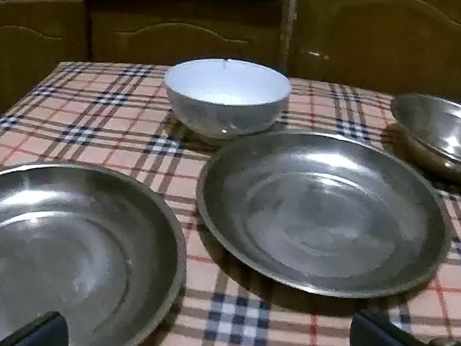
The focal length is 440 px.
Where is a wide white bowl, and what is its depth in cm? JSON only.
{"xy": [234, 86], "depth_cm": 47.1}
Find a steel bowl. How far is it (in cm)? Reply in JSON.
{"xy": [448, 138], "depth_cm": 47.3}
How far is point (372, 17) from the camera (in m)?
0.66
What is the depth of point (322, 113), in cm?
52.2
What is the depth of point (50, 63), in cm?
82.1
